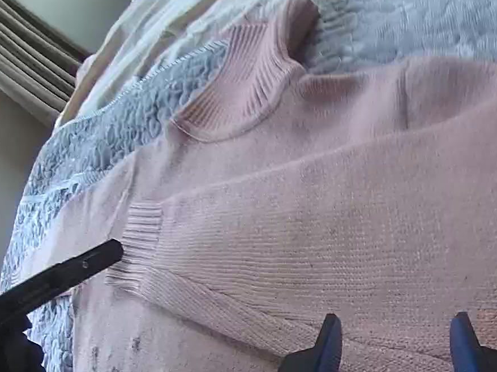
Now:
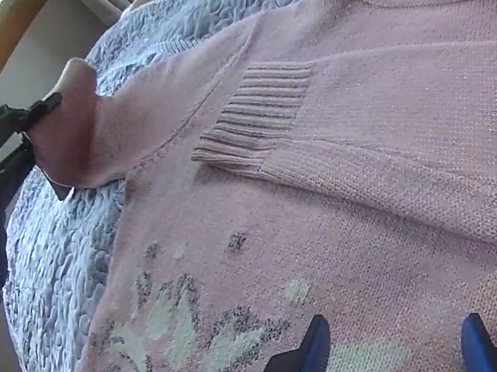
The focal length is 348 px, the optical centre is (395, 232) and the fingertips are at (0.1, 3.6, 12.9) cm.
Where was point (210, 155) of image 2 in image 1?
[115, 281]
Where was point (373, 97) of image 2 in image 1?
[191, 234]
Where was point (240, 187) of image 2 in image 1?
[133, 304]
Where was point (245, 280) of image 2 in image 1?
[142, 369]
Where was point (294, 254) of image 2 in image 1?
[162, 352]
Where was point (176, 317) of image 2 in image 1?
out of view
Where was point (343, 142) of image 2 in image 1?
[175, 273]
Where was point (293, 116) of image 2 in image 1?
[154, 249]
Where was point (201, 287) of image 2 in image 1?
out of view
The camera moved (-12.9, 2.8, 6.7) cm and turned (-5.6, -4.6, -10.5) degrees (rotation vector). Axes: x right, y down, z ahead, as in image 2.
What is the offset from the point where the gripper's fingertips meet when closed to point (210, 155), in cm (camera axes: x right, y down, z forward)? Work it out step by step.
Match in image 1: (115, 281)
Lens distortion: too large to triangulate
Depth ≈ 21.5 cm
Right of the camera ≈ -13.0 cm
Down from the camera ≈ -5.4 cm
From the fingertips = (right, down, depth) − fingertips = (-13.0, -5.4, 21.5) − (0.1, 3.6, 12.9) = (-13.1, -9.0, 8.6) cm
Between the fingers? no
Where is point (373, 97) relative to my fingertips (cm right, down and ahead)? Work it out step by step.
Match in image 1: (191, 234)
Lens distortion: too large to triangulate
Depth ≈ 19.3 cm
Right of the camera ≈ -1.3 cm
Down from the camera ≈ -7.9 cm
From the fingertips = (right, down, depth) − fingertips = (-1.3, -7.9, 19.3) − (0.1, 3.6, 12.9) = (-1.4, -11.5, 6.4) cm
Between the fingers? no
